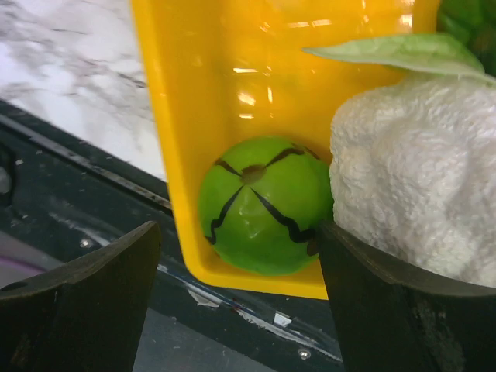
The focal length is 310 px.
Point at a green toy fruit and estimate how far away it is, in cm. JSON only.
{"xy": [266, 197], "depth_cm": 14.1}
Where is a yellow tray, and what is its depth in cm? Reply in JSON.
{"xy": [231, 77], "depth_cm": 19.2}
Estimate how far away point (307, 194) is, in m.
0.144
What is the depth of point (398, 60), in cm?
10.1
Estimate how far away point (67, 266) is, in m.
0.093
